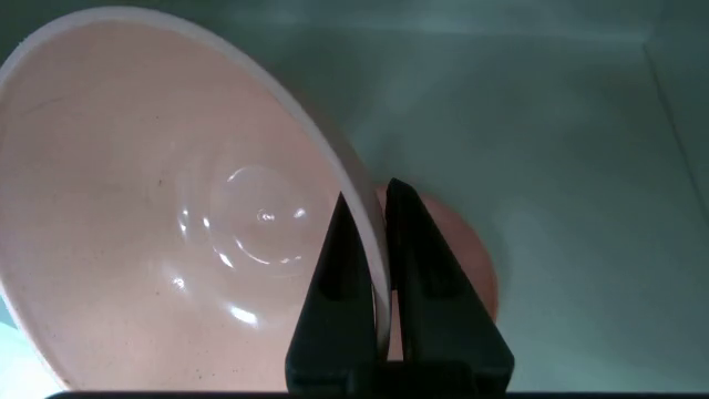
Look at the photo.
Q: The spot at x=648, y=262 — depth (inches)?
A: approx. 9.2 inches
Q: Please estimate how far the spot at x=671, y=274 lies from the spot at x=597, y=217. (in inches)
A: approx. 2.1 inches
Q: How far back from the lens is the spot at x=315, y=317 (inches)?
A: approx. 2.9 inches
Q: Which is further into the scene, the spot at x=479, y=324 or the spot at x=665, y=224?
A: the spot at x=665, y=224
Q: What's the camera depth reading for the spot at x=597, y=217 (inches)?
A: approx. 10.2 inches
